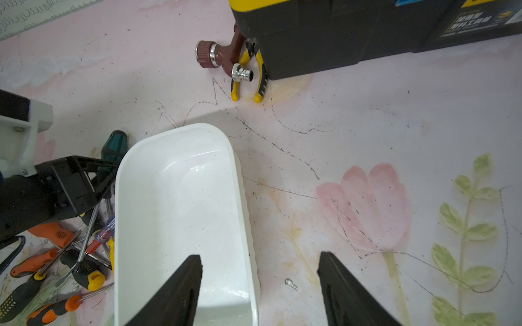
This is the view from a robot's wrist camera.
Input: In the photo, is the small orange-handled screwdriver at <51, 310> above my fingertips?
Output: no
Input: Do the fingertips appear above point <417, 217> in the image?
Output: no
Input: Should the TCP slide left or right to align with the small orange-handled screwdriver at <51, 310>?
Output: left
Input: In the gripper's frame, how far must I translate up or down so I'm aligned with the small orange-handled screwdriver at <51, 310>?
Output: 0.230 m down
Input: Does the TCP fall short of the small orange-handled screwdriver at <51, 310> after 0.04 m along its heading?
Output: yes
